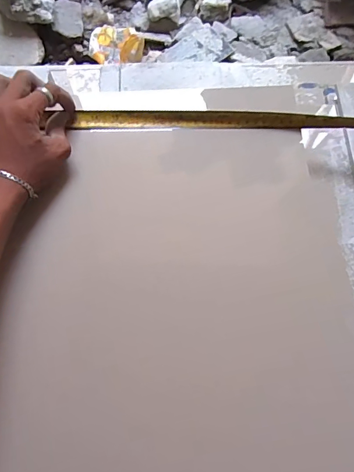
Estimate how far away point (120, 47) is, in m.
0.69
